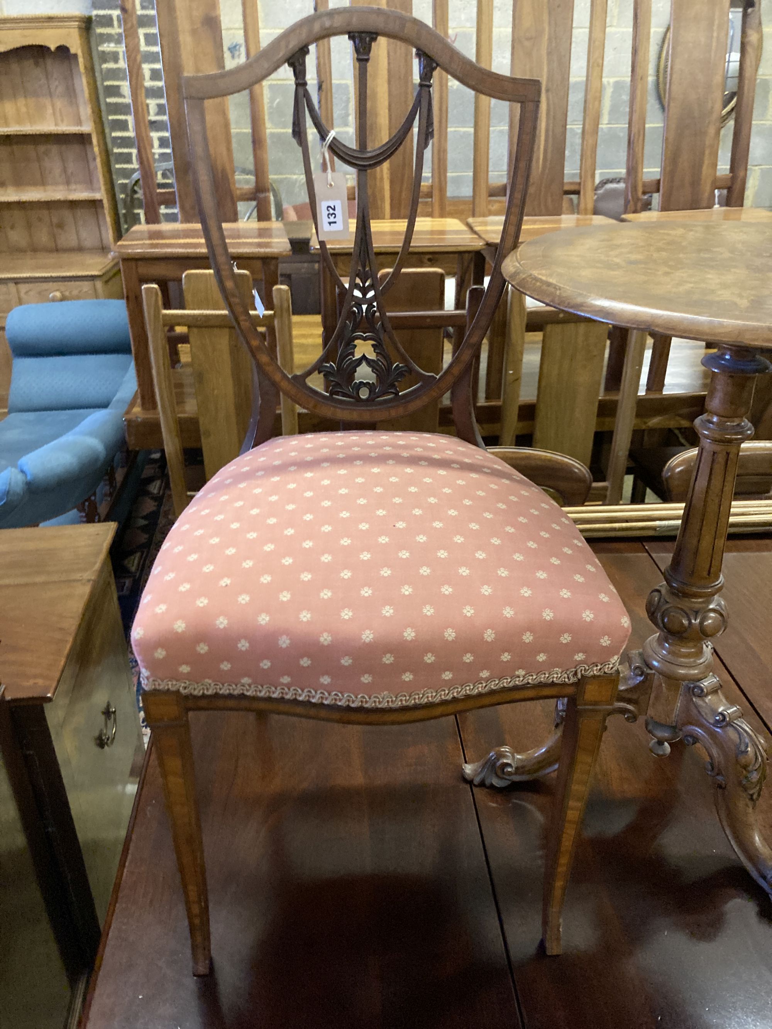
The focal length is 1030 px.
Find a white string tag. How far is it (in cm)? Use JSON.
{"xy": [330, 199], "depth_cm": 116.9}
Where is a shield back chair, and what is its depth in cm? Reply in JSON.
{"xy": [371, 511], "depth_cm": 98.1}
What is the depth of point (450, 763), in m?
1.29
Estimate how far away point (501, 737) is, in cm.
132.7
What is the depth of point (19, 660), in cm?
115.9
